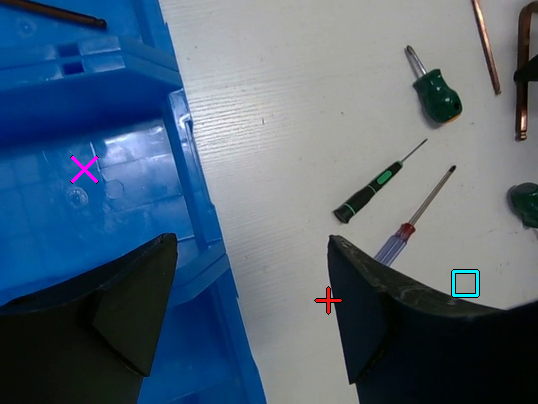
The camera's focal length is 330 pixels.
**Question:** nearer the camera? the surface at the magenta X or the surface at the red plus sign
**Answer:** the surface at the magenta X

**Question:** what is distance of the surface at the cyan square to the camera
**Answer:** around 0.411 metres

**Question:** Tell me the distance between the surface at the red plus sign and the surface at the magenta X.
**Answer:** around 0.279 metres

